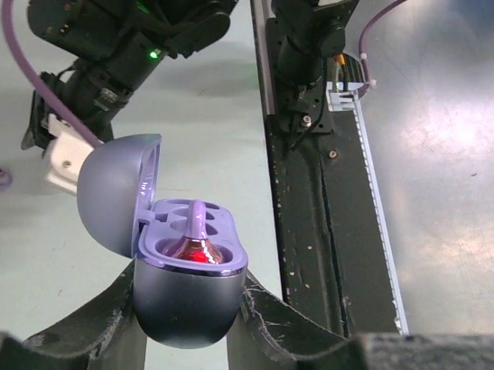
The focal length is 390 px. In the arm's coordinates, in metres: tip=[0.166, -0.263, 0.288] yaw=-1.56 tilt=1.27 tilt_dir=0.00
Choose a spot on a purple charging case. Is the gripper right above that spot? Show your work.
Purple charging case: pixel (186, 298)
Where the gripper would land: (190, 266)
Error right in the picture ≈ -0.001 m
Error up in the picture ≈ -0.023 m
Picture right, in the arm's axes = (cos(yaw), sin(yaw)) = (cos(-1.56), sin(-1.56)) = (0.011, -1.000)
Picture up, in the arm's axes = (-sin(yaw), cos(yaw)) = (1.000, 0.011)
Move = error right × picture right + error up × picture up = -0.001 × (0.011, -1.000) + (-0.023) × (1.000, 0.011) = (-0.023, 0.001) m
Goal = tip + move = (0.166, -0.263) + (-0.023, 0.001) = (0.143, -0.262) m
Length of the move = √((-0.023)² + 0.001²) = 0.023 m
Lined up (within 0.02 m)? 0.023 ≥ 0.02, so no
